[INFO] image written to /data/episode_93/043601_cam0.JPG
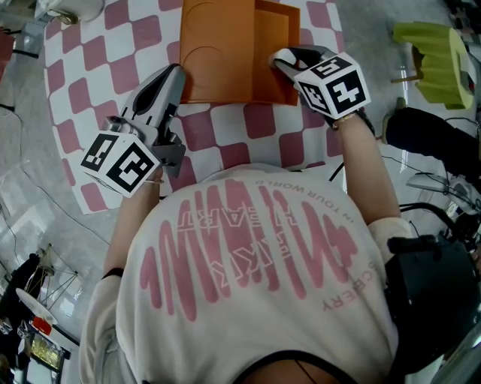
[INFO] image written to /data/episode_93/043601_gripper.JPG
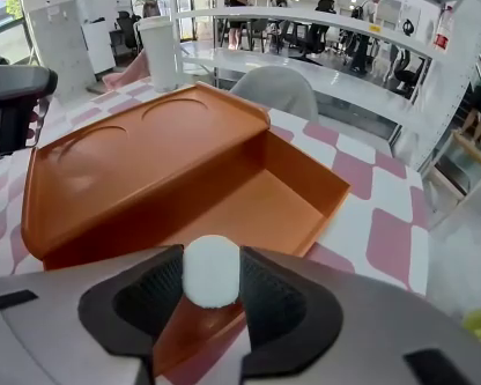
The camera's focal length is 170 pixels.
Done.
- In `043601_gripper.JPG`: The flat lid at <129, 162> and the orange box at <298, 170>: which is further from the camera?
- Looks like the orange box.
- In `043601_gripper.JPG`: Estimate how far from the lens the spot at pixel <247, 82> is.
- Around 0.557 m.
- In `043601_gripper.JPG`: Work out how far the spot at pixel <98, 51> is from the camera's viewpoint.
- Close to 2.076 m.
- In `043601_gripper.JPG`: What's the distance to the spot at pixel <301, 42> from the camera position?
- The depth is 2.069 m.
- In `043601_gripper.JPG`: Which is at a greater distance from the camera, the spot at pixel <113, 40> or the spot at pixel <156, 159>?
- The spot at pixel <113, 40> is deeper.
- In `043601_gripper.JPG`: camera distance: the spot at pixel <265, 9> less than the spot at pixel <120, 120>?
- No.
